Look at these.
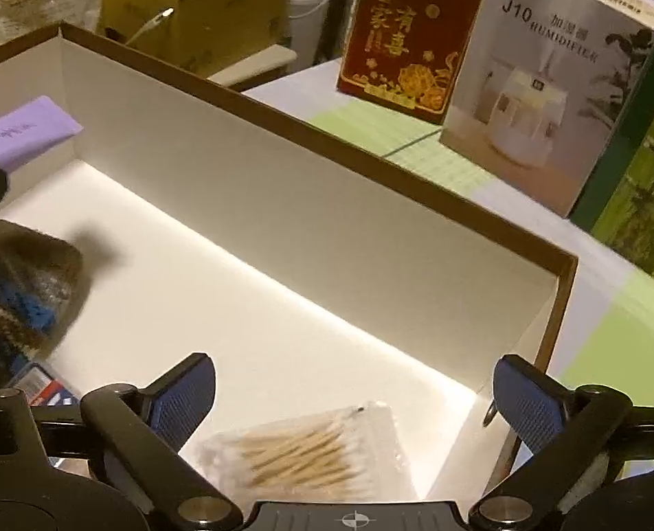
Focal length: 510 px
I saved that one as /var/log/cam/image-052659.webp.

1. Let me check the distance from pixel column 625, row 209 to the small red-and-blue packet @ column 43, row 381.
40 cm
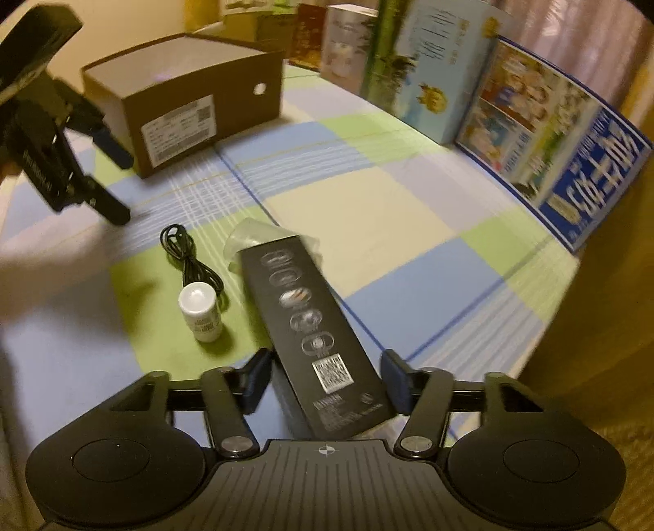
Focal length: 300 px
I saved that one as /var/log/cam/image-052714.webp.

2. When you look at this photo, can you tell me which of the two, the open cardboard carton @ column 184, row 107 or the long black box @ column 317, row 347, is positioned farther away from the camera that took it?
The open cardboard carton
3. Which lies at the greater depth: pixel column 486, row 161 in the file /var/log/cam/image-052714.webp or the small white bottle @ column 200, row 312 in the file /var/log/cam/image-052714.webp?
Pixel column 486, row 161 in the file /var/log/cam/image-052714.webp
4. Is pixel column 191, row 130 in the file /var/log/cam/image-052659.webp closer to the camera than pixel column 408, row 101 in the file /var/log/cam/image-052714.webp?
Yes
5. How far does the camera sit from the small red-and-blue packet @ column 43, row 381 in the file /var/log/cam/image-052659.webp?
21 cm
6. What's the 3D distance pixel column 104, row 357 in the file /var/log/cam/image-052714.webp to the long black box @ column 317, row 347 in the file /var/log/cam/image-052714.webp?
18 cm
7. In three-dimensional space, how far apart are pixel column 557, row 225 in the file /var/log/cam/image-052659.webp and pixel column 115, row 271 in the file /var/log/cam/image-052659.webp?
33 cm
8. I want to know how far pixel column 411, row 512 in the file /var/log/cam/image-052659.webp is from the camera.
6 cm
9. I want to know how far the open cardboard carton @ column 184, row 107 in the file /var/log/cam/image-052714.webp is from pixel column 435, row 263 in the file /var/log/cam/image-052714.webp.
34 cm
